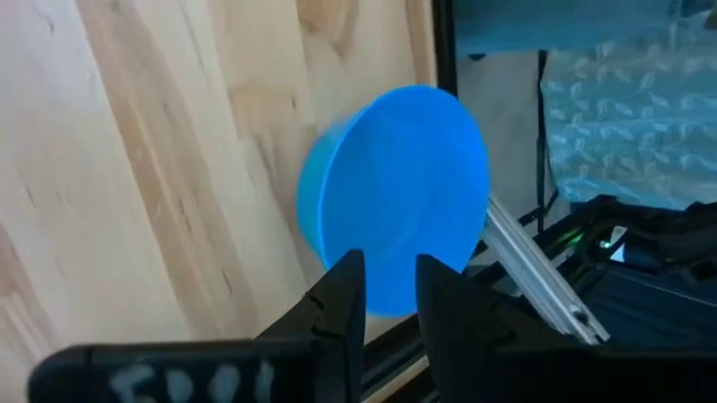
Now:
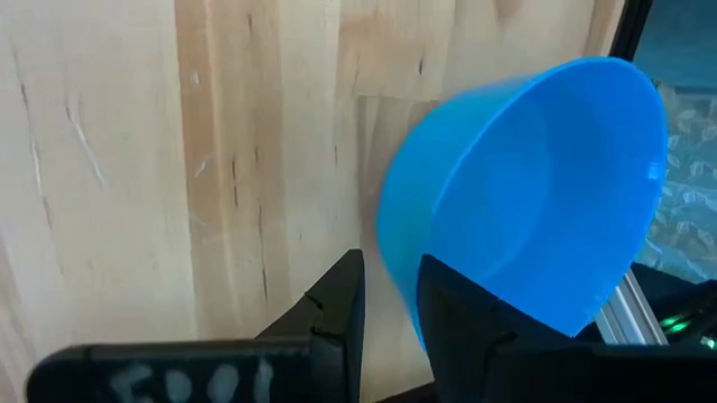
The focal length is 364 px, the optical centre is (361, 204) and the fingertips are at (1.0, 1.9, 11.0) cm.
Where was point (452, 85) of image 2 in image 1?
[322, 110]
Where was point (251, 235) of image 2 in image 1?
[207, 249]
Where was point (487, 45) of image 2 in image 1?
[339, 77]
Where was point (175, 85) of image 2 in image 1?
[125, 161]
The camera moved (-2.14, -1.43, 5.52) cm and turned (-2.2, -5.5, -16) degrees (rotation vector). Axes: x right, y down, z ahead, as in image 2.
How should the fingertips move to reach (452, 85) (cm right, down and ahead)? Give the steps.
In image 1: (322, 110)
Lens distortion: small
Without the rotation = (322, 110) rotated by (2.2, 5.5, 16) degrees = (386, 93)
Shift in x = 386 - 452 = -66 px
Pixels from centre = 386 - 361 = 25 px
Depth = (focal length · move right - pixels from centre · move ahead) / shift = (364 · (-2.14) - 25 · 5.52) / (-66) = (-778.96 - 138) / (-66) = -916.96 / (-66) = 13.9 cm
Right of the camera = (x - centre x) · depth / focal length = (452 - 361) · 13.9 / 364 = 3.5 cm
Down from the camera = (y - centre y) · depth / focal length = (85 - 204) · 13.9 / 364 = -4.5 cm
Offset = (right, down, depth) - fingertips = (3.5, -4.5, 13.9) - (1.0, 1.9, 11.0) = (2.5, -6.4, 2.9) cm
If I closed now, would that point be between the fingertips? no
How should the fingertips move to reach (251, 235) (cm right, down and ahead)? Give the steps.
In image 1: (207, 249)
Lens distortion: small
Without the rotation = (207, 249) rotated by (2.2, 5.5, 16) degrees = (242, 196)
Shift in y = 196 - 235 = -39 px
Pixels from centre = 196 - 204 = -8 px
Depth = (focal length · move down - pixels from centre · move ahead) / shift = (364 · (-1.43) - (-8) · 5.52) / (-39) = (-520.52 - (-44.16)) / (-39) = -476.36 / (-39) = 12.2 cm
Right of the camera = (x - centre x) · depth / focal length = (251 - 361) · 12.2 / 364 = -3.7 cm
Down from the camera = (y - centre y) · depth / focal length = (235 - 204) · 12.2 / 364 = 1.0 cm
Offset = (right, down, depth) - fingertips = (-3.7, 1.0, 12.2) - (1.0, 1.9, 11.0) = (-4.7, -0.9, 1.2) cm
If I closed now, would that point be between the fingertips? maybe
